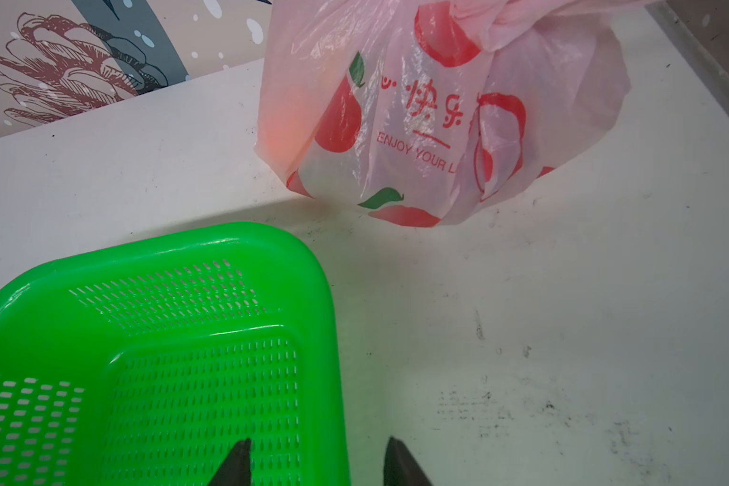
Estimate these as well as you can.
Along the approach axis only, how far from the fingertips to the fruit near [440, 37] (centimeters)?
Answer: ~14.4 cm
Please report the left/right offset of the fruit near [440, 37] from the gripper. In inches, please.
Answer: 2.7 in right
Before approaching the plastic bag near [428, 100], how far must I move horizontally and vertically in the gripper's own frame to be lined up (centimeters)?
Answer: 6.7 cm right, 8.9 cm up
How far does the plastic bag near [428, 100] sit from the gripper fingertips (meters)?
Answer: ~0.184 m
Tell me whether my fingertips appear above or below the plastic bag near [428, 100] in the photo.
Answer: below
